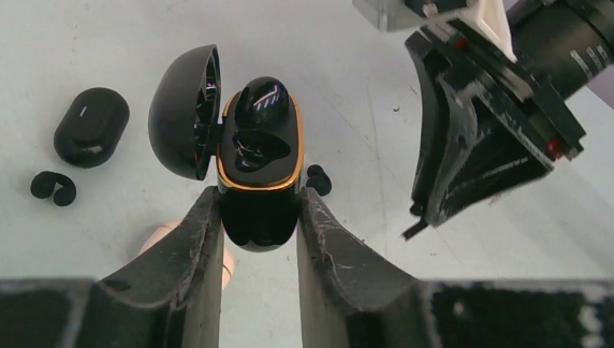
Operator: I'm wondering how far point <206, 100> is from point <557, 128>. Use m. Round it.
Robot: 0.20 m
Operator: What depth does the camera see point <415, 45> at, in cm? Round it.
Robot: 25 cm
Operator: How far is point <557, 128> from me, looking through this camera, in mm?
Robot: 245 mm
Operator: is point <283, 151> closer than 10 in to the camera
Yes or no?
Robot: yes
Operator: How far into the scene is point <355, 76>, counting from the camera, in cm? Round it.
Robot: 48 cm
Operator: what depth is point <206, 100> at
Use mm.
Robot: 125 mm
